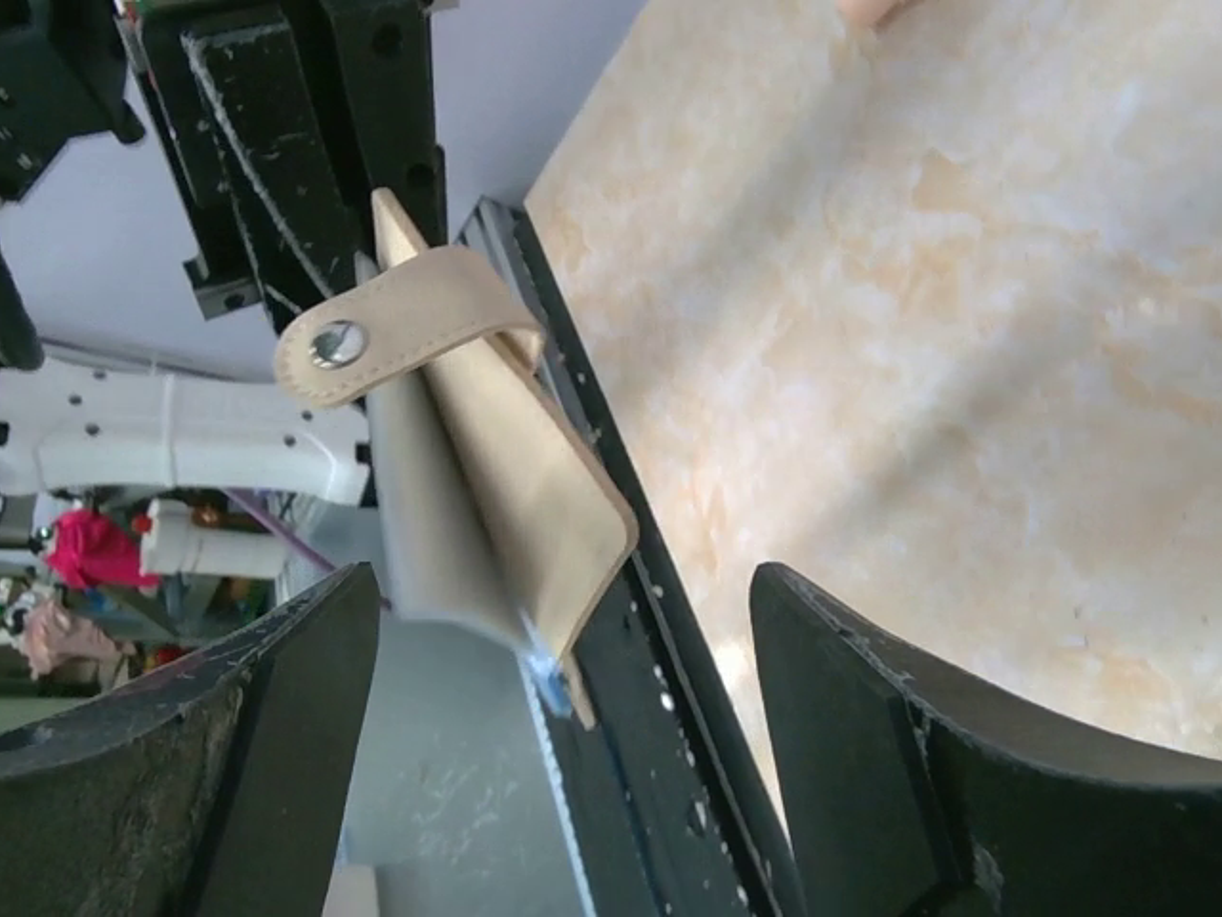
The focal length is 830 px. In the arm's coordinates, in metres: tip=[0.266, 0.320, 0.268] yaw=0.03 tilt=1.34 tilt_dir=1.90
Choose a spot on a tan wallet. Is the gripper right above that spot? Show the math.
Tan wallet: pixel (442, 319)
Going straight down, the gripper lands at: (1111, 659)
Error right in the picture: about -0.002 m
Error up in the picture: about 0.044 m
Picture right, in the arm's axes = (cos(yaw), sin(yaw)) = (cos(0.03), sin(0.03)) = (1.000, 0.030)
Picture up, in the arm's axes = (-sin(yaw), cos(yaw)) = (-0.030, 1.000)
Move = error right * picture right + error up * picture up = -0.002 * (1.000, 0.030) + 0.044 * (-0.030, 1.000) = (-0.003, 0.044) m
Target = tip + move = (0.266, 0.320) + (-0.003, 0.044) = (0.263, 0.364) m
Length of the move = sqrt((-0.003)^2 + 0.044^2) = 0.044 m
Lined up (within 0.02 m)? 0.044 >= 0.02, so no
